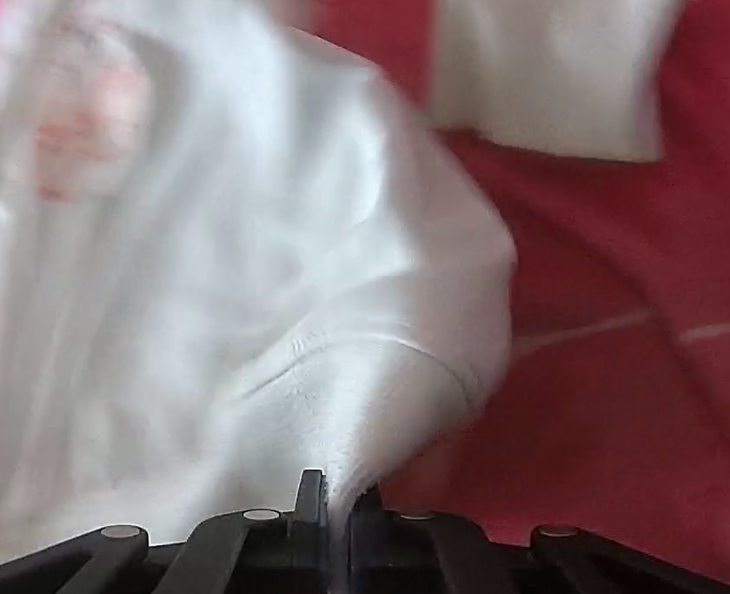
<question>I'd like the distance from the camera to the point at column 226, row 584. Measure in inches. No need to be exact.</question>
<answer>3 inches</answer>
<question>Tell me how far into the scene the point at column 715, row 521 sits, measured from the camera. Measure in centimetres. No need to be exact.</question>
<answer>16 centimetres</answer>
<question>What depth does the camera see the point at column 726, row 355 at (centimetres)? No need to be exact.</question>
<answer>17 centimetres</answer>
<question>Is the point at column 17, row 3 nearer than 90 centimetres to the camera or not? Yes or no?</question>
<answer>yes</answer>
